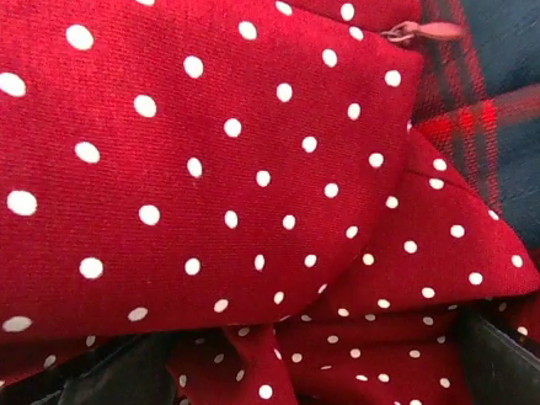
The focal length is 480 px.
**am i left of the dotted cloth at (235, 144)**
no

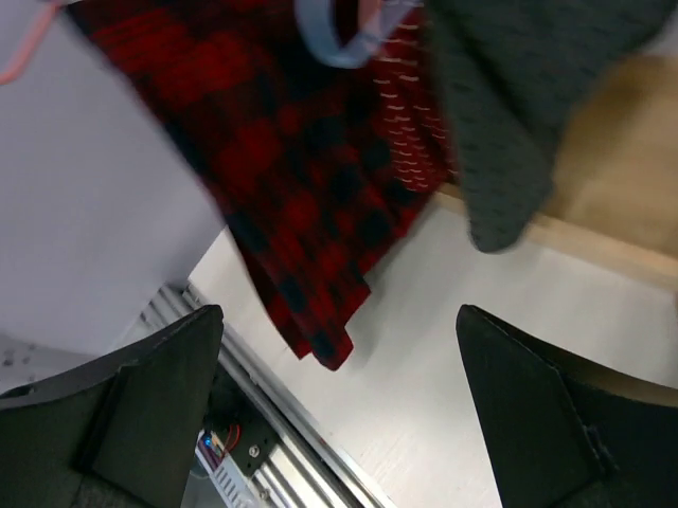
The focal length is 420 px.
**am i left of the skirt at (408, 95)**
yes

